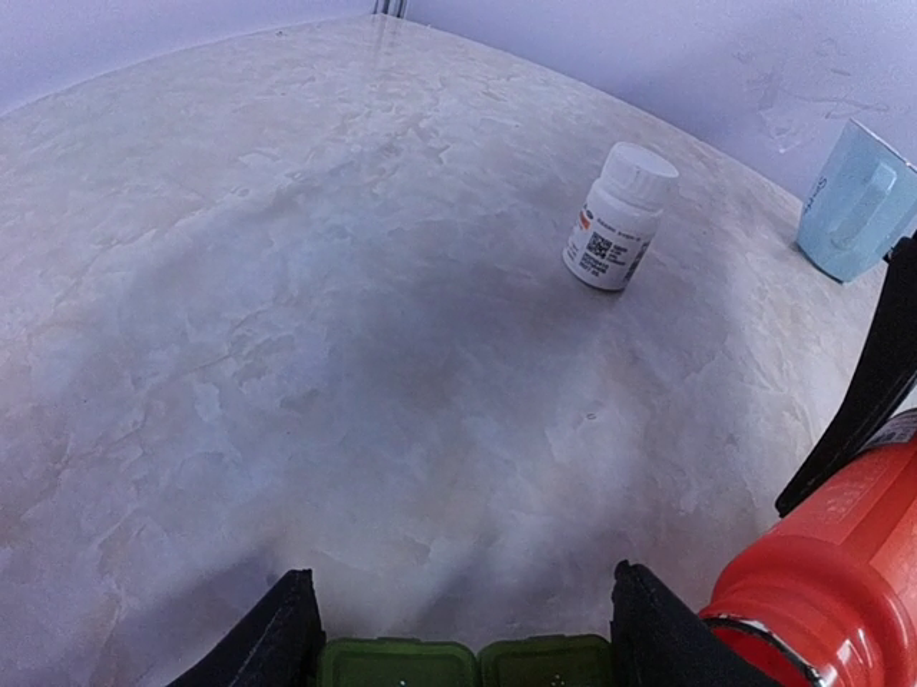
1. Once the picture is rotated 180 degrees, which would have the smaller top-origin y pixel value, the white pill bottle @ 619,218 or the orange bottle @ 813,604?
The orange bottle.
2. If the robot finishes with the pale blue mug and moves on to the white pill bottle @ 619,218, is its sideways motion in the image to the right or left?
Left.
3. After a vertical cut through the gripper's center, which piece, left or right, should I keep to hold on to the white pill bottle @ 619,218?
Right.
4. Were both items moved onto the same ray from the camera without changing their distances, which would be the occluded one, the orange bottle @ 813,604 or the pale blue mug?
The pale blue mug.
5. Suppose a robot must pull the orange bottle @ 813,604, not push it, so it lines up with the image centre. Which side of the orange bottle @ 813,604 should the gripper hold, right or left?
Left.
